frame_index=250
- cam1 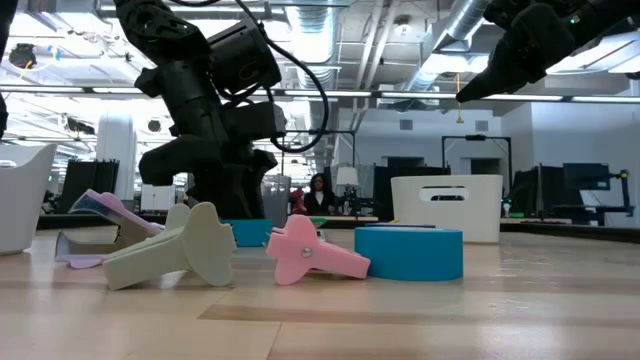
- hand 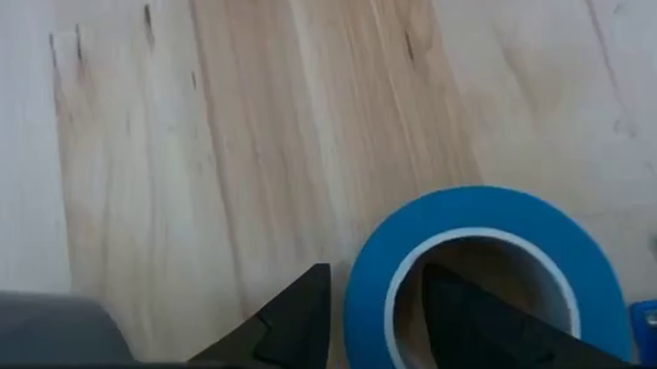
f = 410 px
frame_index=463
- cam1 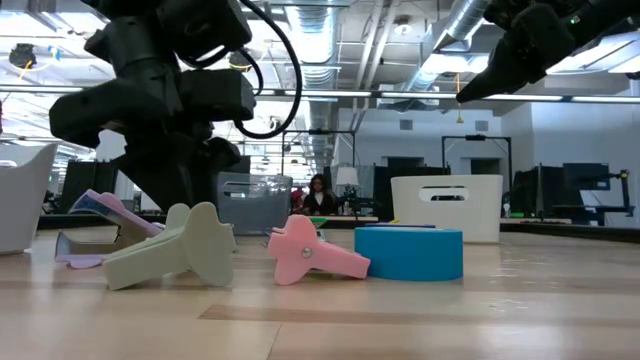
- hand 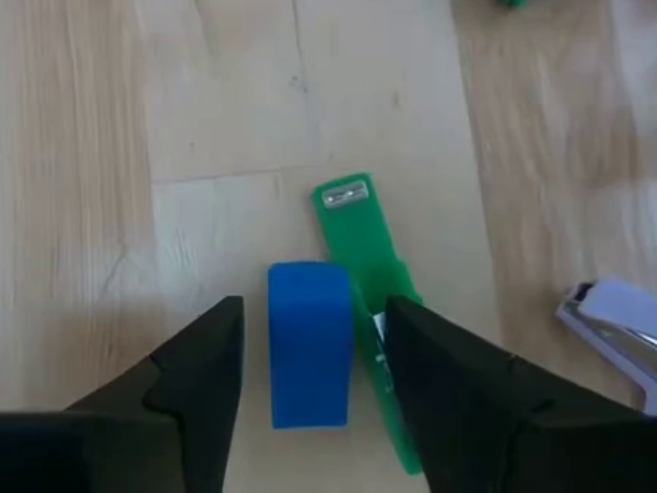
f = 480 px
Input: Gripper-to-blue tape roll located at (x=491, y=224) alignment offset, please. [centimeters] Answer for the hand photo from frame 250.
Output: right 2.5 cm, then up 1.9 cm
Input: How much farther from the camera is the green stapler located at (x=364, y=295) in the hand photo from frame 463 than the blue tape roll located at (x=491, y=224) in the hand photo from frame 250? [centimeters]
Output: 2.5 cm
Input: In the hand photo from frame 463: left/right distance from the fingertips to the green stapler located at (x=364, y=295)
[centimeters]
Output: right 1.3 cm
